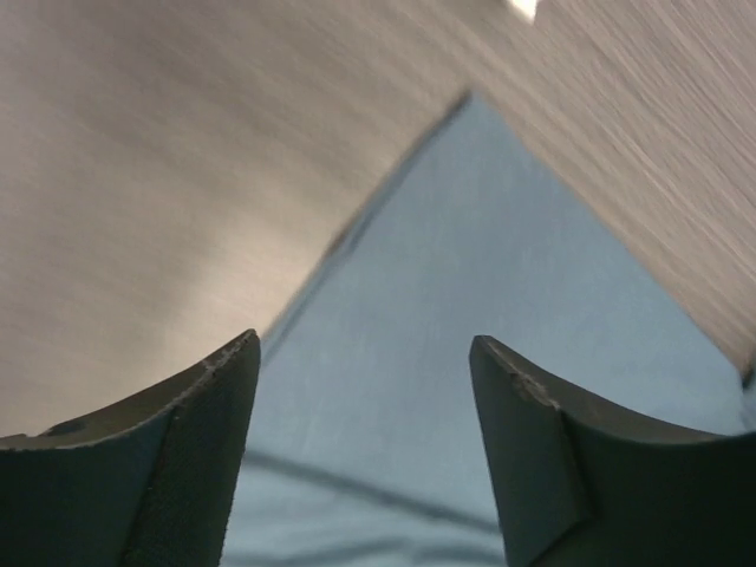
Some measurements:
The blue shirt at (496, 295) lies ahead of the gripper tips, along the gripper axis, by 10 centimetres.
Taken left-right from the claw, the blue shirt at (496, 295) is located 8 centimetres to the right.
